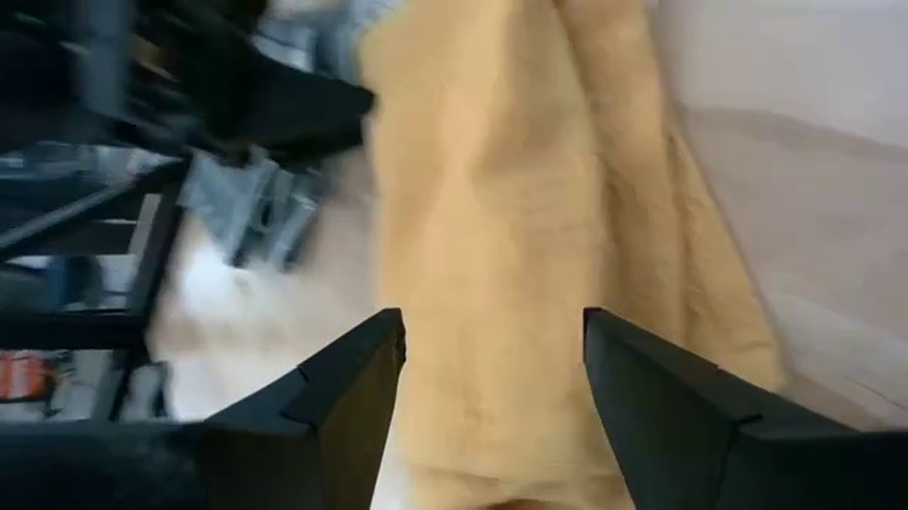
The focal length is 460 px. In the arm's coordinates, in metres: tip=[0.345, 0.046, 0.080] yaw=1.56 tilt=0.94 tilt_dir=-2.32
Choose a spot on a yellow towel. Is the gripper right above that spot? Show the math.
Yellow towel: pixel (525, 255)
Spot straight below the gripper: (652, 341)
Error right in the picture ≈ -0.030 m
Error up in the picture ≈ 0.032 m
Picture right, in the arm's axes = (cos(yaw), sin(yaw)) = (cos(1.56), sin(1.56)) = (0.011, 1.000)
Picture up, in the arm's axes = (-sin(yaw), cos(yaw)) = (-1.000, 0.011)
Move = error right · picture right + error up · picture up = -0.030 · (0.011, 1.000) + 0.032 · (-1.000, 0.011) = (-0.032, -0.030) m
New position = tip + move = (0.345, 0.046) + (-0.032, -0.030) = (0.313, 0.016) m
Distance to move = √((-0.032)² + (-0.030)²) = 0.044 m
Lined up (within 0.02 m)? 0.044 ≥ 0.02, so no
